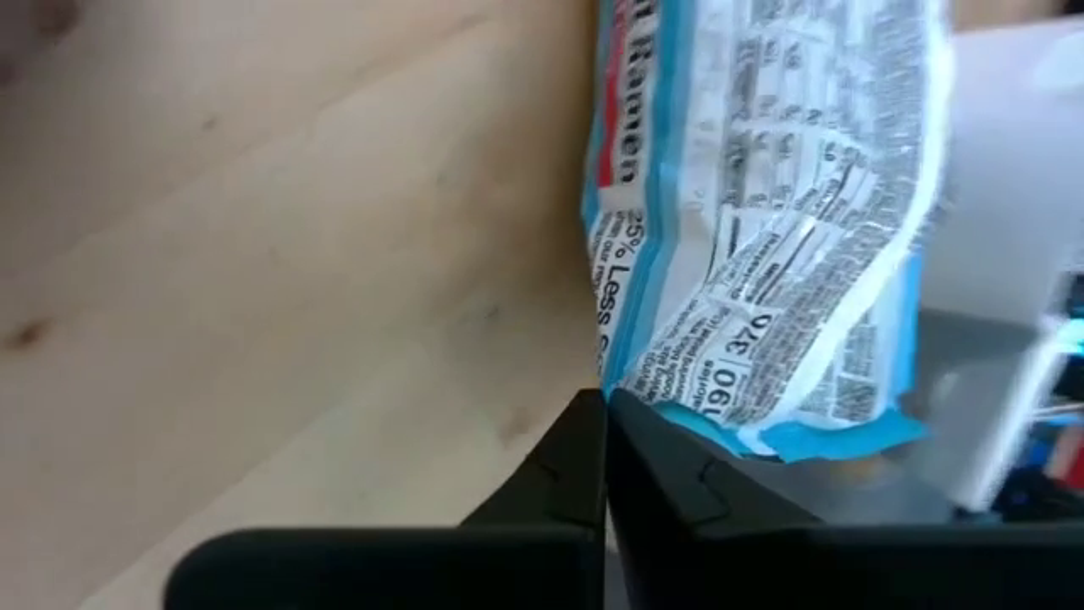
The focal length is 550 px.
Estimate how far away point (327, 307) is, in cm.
8.8
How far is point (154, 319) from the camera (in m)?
0.072
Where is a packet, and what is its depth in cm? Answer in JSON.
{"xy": [769, 133], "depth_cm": 9.8}
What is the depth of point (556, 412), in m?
0.134
